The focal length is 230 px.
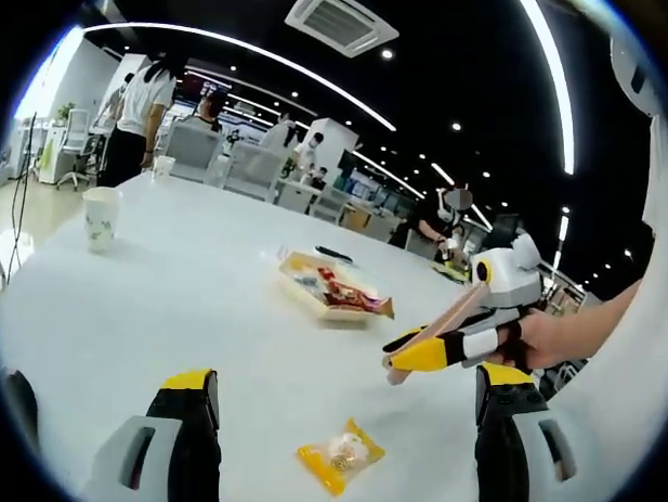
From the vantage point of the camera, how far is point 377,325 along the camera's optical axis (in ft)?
1.332

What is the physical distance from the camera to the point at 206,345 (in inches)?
7.89

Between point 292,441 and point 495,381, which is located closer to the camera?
point 495,381

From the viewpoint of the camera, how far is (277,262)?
1.553 ft

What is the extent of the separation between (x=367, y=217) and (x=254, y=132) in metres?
3.650

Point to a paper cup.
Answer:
[101,219]

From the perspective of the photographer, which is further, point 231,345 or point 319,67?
point 319,67

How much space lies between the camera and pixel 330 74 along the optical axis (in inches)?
119.52

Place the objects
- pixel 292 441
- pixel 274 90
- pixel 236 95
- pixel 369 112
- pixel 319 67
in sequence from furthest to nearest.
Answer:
pixel 236 95
pixel 274 90
pixel 369 112
pixel 319 67
pixel 292 441

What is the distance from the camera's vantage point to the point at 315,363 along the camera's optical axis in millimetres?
252

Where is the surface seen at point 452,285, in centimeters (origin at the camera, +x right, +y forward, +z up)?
(66.6, 116.7, -19.0)

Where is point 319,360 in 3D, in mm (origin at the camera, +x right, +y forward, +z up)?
(-18, 261, -134)

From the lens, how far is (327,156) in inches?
203.03

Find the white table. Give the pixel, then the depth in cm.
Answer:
[177,298], 23.6 cm

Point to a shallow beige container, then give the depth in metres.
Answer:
(306,300), 0.350 metres

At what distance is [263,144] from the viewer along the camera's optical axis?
197.8 centimetres

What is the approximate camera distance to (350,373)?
10.18 inches

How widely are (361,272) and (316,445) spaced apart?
533 millimetres

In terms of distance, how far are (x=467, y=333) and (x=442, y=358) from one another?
3.1 cm

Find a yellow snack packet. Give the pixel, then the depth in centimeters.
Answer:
[341,455], 12.9 centimeters

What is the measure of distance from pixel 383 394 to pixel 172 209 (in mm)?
590
